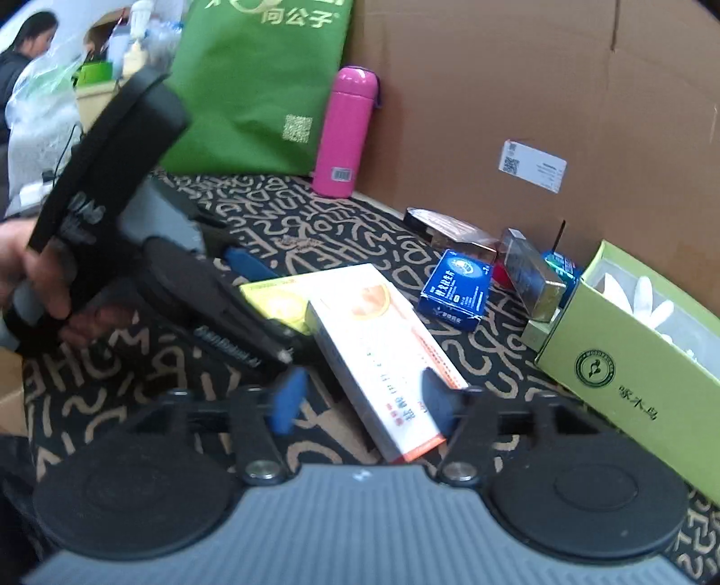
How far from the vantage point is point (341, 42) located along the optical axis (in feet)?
1.356

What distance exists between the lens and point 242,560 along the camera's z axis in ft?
0.108

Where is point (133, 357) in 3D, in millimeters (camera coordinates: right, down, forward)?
(-149, 45, 176)

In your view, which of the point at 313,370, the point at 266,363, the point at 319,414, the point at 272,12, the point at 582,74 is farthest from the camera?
the point at 272,12

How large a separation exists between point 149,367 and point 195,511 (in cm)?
17.1

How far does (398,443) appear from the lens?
15.0cm

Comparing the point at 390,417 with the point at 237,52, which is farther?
the point at 237,52

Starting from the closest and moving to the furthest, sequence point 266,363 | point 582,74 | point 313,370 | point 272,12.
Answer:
point 266,363 → point 313,370 → point 582,74 → point 272,12

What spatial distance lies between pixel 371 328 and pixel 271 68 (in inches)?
17.65

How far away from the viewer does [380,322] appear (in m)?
0.204

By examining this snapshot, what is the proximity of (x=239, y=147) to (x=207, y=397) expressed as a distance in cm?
43.3

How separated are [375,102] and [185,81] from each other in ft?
1.015

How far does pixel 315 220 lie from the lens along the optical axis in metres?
0.401

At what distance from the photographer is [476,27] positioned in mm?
297

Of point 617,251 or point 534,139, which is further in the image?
point 534,139

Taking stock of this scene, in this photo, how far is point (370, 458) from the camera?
164 millimetres

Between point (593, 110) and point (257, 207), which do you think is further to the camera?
point (257, 207)

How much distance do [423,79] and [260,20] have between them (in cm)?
27.3

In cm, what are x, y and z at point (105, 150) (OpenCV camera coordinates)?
(-9.6, -5.2, 8.7)

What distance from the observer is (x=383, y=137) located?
0.466m

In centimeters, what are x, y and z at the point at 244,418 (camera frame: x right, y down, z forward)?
(-2.9, 3.2, 7.3)

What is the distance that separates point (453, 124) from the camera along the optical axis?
1.243 ft

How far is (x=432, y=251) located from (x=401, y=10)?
36.6 centimetres
